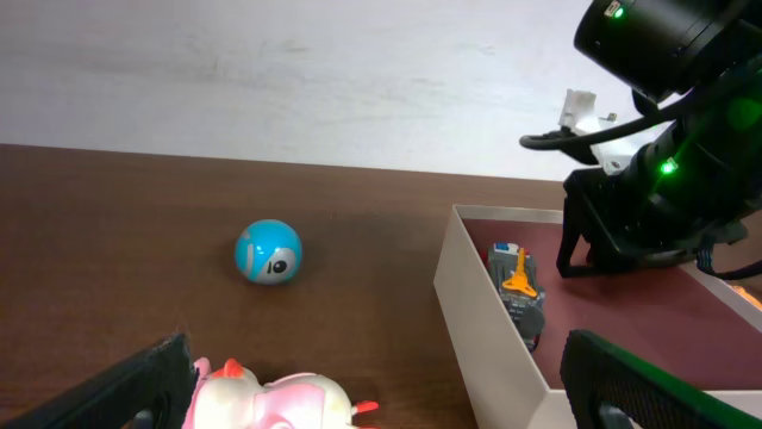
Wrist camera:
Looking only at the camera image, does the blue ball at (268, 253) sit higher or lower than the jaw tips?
higher

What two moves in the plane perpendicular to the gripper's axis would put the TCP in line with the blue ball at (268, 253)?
left: 9.7 cm / down: 10.2 cm

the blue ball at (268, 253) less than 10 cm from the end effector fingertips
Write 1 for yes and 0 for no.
0

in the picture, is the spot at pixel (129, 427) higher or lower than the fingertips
lower

